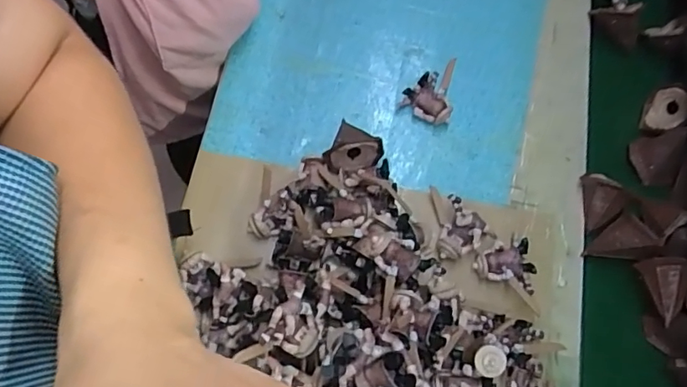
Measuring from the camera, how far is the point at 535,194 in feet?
2.00

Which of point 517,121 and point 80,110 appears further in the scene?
point 517,121

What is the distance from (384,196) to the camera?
0.57 meters

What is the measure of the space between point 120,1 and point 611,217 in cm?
54.9

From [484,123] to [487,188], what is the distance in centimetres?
8.4

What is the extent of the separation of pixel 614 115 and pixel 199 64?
1.677 feet

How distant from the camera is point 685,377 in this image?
1.739 ft

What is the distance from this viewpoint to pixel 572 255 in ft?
1.94

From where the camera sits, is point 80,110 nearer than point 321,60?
Yes

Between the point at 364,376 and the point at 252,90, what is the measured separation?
1.191 ft

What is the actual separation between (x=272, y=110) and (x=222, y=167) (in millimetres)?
91

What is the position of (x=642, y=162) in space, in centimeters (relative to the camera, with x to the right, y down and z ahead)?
(34.7, -3.5, 61.6)

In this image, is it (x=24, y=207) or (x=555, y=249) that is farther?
(x=555, y=249)

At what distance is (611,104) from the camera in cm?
67.6

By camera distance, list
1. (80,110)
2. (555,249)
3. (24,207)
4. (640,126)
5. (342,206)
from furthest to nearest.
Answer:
(640,126) > (555,249) > (342,206) > (80,110) > (24,207)

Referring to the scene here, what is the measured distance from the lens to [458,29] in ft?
2.25

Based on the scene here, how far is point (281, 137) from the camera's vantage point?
623 mm

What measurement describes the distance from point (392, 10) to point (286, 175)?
27.5 centimetres

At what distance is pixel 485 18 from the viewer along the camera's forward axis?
702mm

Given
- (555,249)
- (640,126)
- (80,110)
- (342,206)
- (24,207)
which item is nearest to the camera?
(24,207)

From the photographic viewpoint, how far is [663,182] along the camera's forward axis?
62.1 centimetres

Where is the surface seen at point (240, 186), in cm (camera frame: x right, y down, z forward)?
(-11.7, -0.8, 60.4)

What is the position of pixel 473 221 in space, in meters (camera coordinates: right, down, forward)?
(0.138, 0.030, 0.564)
